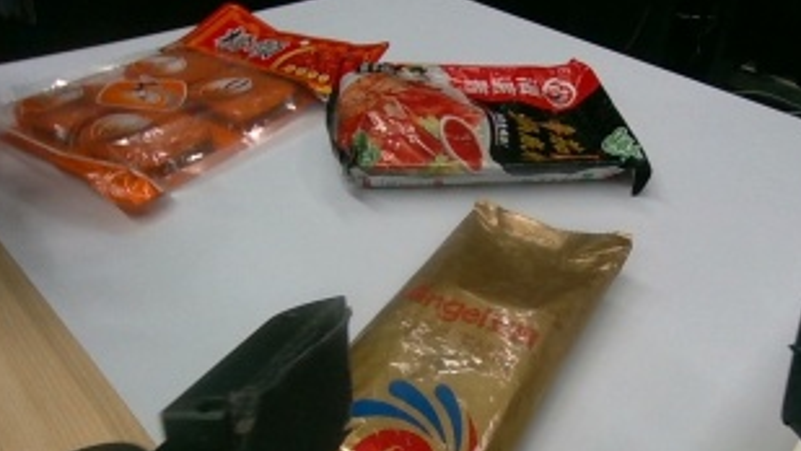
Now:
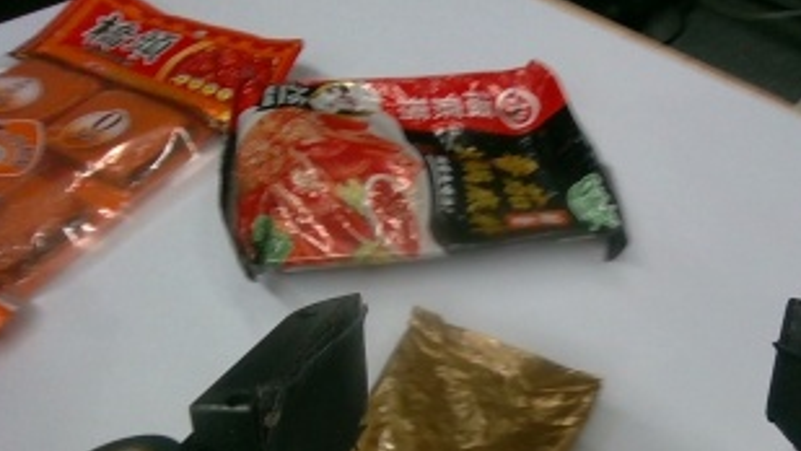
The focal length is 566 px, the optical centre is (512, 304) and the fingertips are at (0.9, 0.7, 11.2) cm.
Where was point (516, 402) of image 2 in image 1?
[559, 259]
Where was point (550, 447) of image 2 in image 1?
[590, 279]
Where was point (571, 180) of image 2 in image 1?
[604, 135]
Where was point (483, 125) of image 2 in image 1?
[532, 101]
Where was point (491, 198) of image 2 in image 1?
[538, 142]
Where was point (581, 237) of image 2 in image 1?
[612, 168]
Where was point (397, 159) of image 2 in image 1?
[465, 109]
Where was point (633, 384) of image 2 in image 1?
[655, 271]
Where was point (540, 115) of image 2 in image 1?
[577, 98]
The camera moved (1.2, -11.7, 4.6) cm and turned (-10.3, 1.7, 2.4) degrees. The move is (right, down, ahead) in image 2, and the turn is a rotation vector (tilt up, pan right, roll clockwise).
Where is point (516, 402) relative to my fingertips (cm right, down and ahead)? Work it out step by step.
Same point in image 1: (559, 259)
Lens distortion: small
Corrected for the turn = (559, 259) rotated by (10.3, -1.7, -2.4) degrees = (539, 153)
Parallax in y = 153 - 402 = -249 px
Pixels from centre = 153 - 304 = -151 px
Depth = (focal length * move down - pixels from centre * move ahead) / parallax = (566 * (-11.7) - (-151) * 4.6) / (-249) = (-6622.2 - (-694.6)) / (-249) = -5927.6 / (-249) = 23.8 cm
Right of the camera = (x - centre x) * depth / focal length = (516 - 512) * 23.8 / 566 = 0.2 cm
Down from the camera = (y - centre y) * depth / focal length = (402 - 304) * 23.8 / 566 = 4.1 cm
From the fingertips = (right, down, depth) - fingertips = (0.2, 4.1, 23.8) - (0.9, 0.7, 11.2) = (-0.7, 3.4, 12.6) cm
Between the fingers? no
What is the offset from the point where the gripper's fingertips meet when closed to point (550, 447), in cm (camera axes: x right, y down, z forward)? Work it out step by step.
Same point in image 1: (590, 279)
Lens distortion: small
Corrected for the turn = (590, 279) rotated by (10.3, -1.7, -2.4) degrees = (571, 172)
Parallax in y = 172 - 447 = -275 px
Pixels from centre = 172 - 304 = -132 px
Depth = (focal length * move down - pixels from centre * move ahead) / parallax = (566 * (-11.7) - (-132) * 4.6) / (-275) = (-6622.2 - (-607.2)) / (-275) = -6015 / (-275) = 21.9 cm
Right of the camera = (x - centre x) * depth / focal length = (550 - 512) * 21.9 / 566 = 1.5 cm
Down from the camera = (y - centre y) * depth / focal length = (447 - 304) * 21.9 / 566 = 5.5 cm
From the fingertips = (right, down, depth) - fingertips = (1.5, 5.5, 21.9) - (0.9, 0.7, 11.2) = (0.6, 4.8, 10.7) cm
Between the fingers? no
